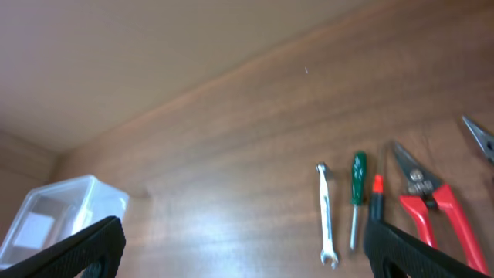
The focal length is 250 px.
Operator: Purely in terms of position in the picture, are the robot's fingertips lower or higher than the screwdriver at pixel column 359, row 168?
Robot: lower
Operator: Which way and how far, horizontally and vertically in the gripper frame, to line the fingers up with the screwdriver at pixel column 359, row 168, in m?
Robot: right by 0.148, down by 0.101
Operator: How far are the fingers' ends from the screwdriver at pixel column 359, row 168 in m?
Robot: 0.276
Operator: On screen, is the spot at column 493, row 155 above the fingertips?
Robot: yes
